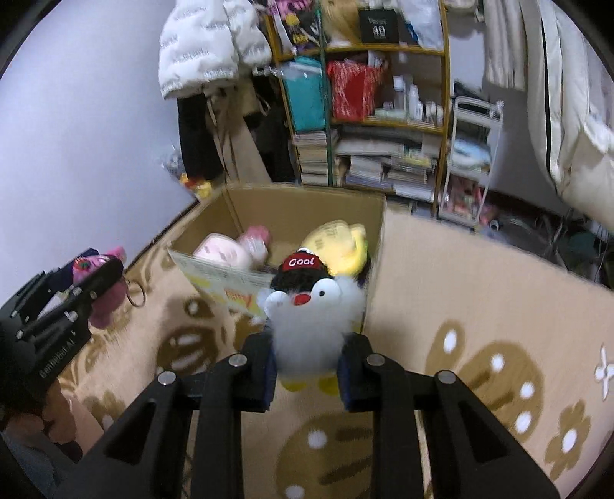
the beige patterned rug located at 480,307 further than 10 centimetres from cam Yep.
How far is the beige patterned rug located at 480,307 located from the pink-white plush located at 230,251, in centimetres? 35.1 centimetres.
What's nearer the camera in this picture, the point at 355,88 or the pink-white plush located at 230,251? The pink-white plush located at 230,251.
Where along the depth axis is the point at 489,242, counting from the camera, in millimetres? 341 millimetres.
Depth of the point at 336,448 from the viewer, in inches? 7.4 inches.
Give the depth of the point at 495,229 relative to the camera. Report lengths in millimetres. 867 millimetres.
